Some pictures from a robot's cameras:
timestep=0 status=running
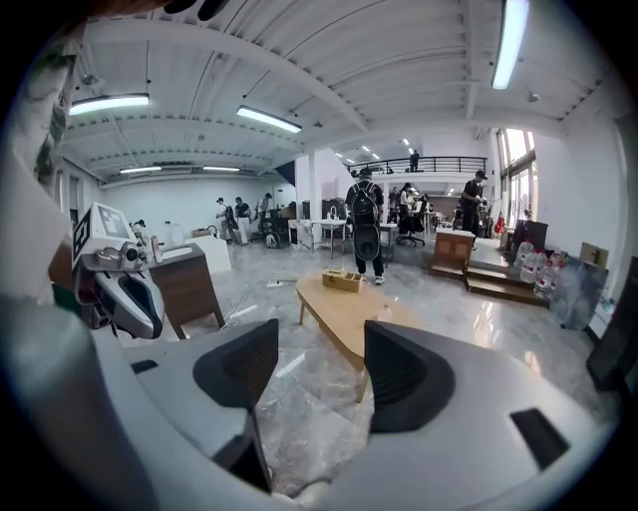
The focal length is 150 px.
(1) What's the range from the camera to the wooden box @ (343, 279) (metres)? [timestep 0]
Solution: roughly 1.1m
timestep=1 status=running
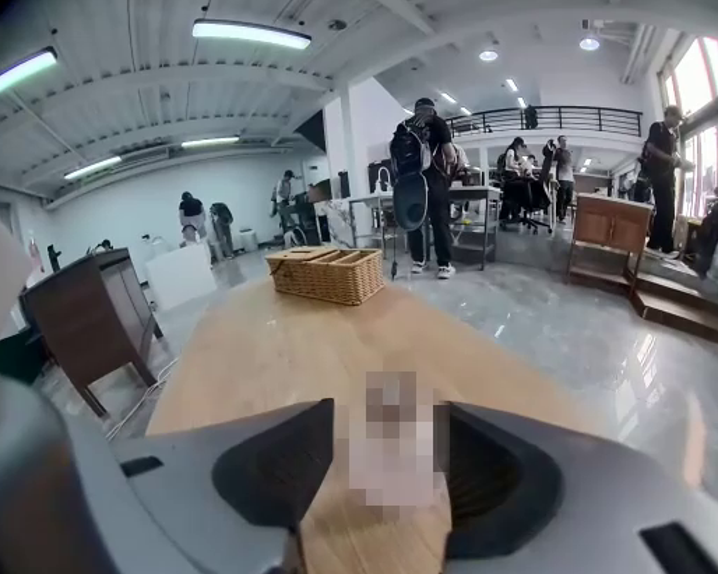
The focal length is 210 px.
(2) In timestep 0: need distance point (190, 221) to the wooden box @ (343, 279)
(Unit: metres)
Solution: roughly 6.0m
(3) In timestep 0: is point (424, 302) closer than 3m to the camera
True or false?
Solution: true
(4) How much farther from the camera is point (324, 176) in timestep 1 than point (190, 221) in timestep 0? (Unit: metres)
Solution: 1.6m
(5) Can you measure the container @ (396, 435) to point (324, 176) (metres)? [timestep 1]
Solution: roughly 6.8m
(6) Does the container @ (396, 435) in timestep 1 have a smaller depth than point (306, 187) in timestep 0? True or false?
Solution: true
